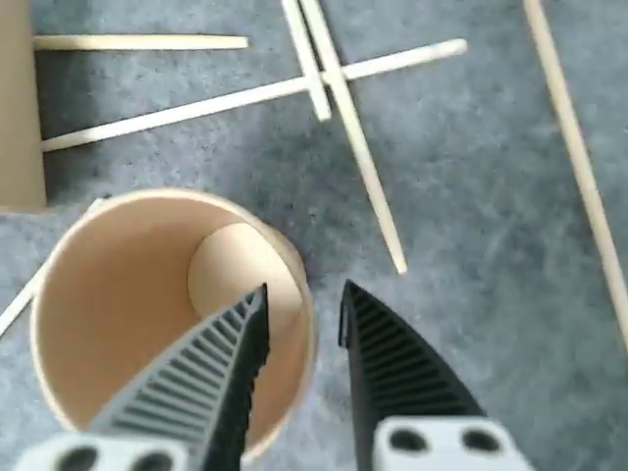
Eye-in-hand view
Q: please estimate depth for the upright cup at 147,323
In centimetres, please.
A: 16.2 cm
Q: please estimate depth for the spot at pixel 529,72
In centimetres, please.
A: 17.6 cm
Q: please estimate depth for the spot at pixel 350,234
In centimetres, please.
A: 18.8 cm
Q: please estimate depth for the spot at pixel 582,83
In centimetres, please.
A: 17.9 cm
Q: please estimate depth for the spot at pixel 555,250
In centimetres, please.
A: 18.0 cm
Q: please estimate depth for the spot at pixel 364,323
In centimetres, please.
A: 11.4 cm
